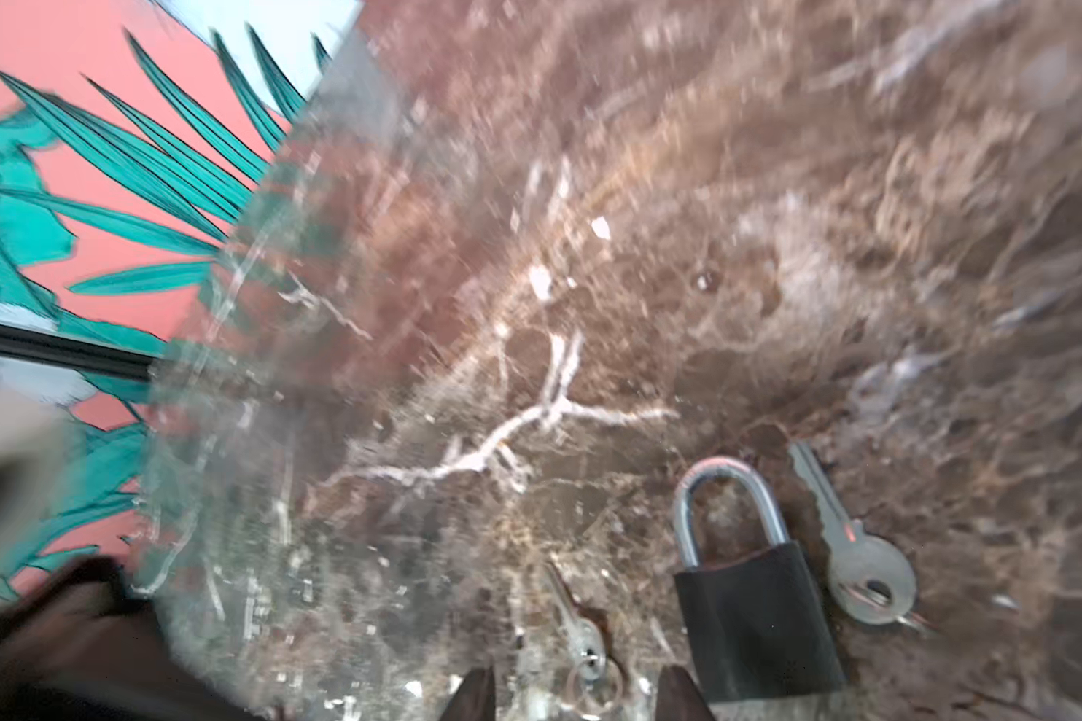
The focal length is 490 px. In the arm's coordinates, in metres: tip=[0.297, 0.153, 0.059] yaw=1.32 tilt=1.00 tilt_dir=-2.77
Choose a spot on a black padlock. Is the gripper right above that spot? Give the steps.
Black padlock: at (756, 624)
Going straight down, the gripper lands at: (685, 660)
Error right in the image ≈ 0.024 m
Error up in the image ≈ 0.010 m
Image right, in the arm's axes = (cos(yaw), sin(yaw)) = (cos(1.32), sin(1.32)) = (0.248, 0.969)
Image up, in the arm's axes = (-sin(yaw), cos(yaw)) = (-0.969, 0.248)
Move = error right * image right + error up * image up = 0.024 * (0.248, 0.969) + 0.010 * (-0.969, 0.248) = (-0.004, 0.026) m
Target = tip + move = (0.297, 0.153) + (-0.004, 0.026) = (0.293, 0.179) m
Length of the move = sqrt((-0.004)^2 + 0.026^2) = 0.026 m
Lined up (within 0.02 m)? 0.026 >= 0.02, so no
